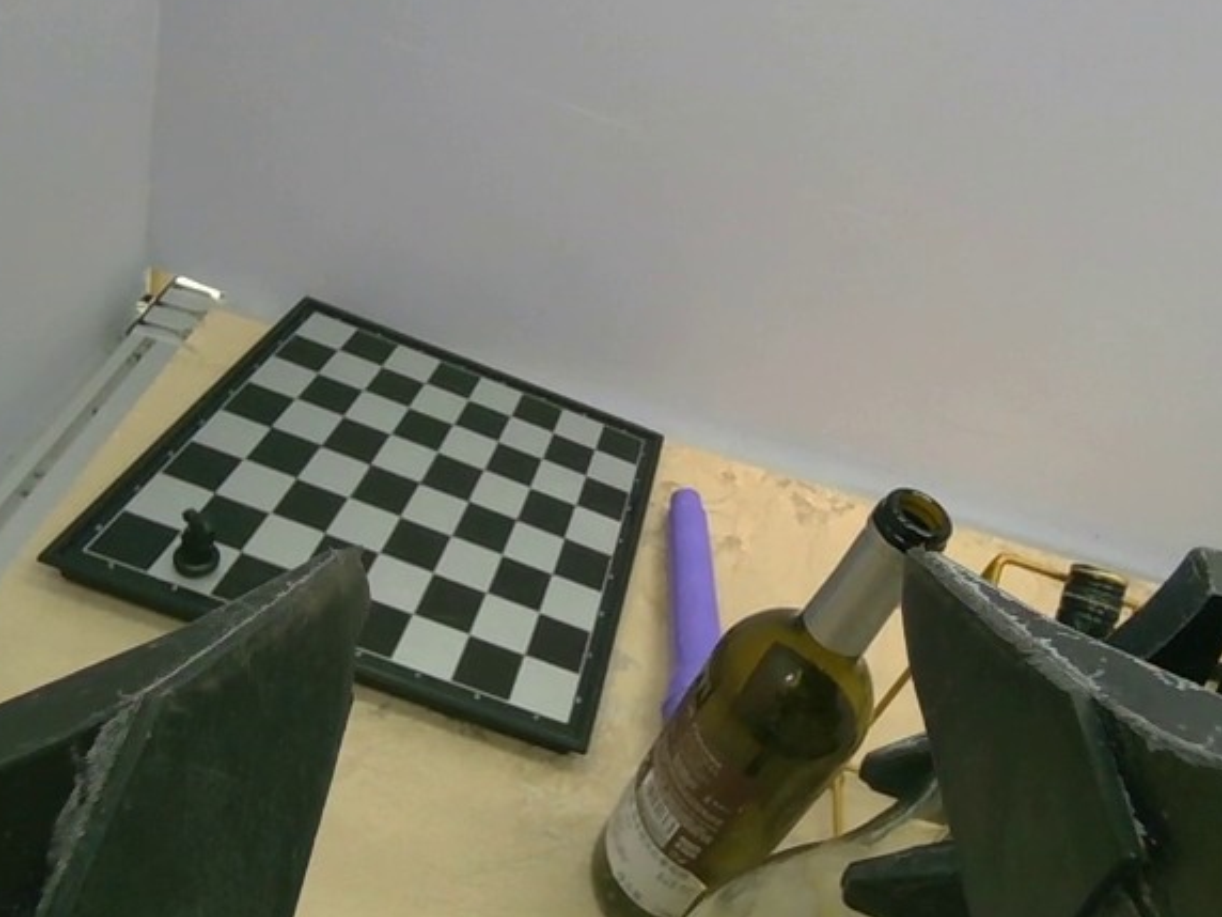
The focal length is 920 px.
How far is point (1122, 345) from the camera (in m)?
0.795
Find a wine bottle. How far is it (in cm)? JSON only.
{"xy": [765, 729], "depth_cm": 36.9}
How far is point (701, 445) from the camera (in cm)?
82.5
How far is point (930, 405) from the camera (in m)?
0.829
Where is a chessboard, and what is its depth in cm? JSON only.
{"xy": [370, 443], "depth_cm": 64.2}
